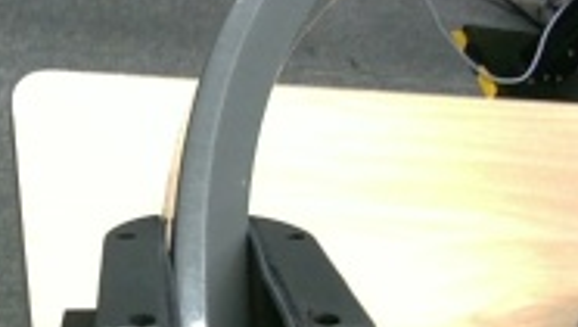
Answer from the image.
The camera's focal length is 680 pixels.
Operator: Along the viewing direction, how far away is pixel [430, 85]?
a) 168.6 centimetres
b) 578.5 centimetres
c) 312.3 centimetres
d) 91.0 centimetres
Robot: a) 168.6 centimetres
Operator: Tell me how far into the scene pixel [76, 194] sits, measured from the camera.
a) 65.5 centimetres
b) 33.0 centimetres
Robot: b) 33.0 centimetres
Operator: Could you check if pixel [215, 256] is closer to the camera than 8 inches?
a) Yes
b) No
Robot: a) Yes
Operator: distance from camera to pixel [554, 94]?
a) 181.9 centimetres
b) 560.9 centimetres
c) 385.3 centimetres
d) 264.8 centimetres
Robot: a) 181.9 centimetres
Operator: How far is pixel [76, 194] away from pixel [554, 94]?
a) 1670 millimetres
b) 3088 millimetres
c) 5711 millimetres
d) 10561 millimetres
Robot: a) 1670 millimetres
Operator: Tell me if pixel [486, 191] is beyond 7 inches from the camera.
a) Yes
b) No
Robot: a) Yes
